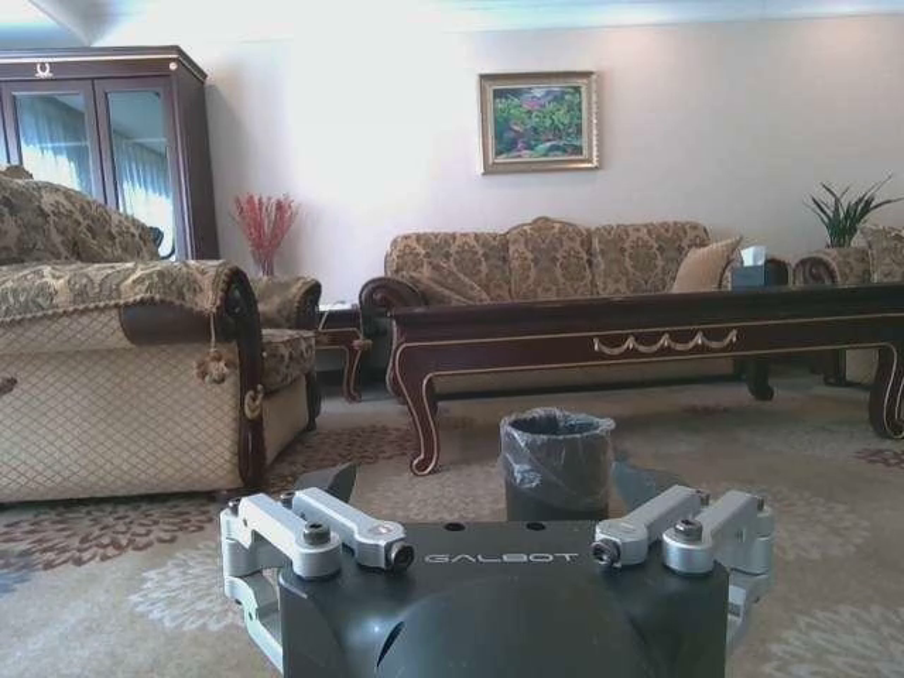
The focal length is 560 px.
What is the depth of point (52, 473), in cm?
146.4
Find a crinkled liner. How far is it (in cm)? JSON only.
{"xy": [554, 458], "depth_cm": 106.0}
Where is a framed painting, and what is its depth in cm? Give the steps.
Pixel: (538, 116)
Endpoints: (482, 123), (596, 120)
Span in pixels = sqrt((596 - 482)^2 + (123 - 120)^2) = 114 px
Physical span: about 76.4 cm
Distance = focal length * physical span / span in pixels = 560 * 76.4 / 114 = 375.3 cm
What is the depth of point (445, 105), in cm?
365.5
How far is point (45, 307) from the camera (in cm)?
130.4
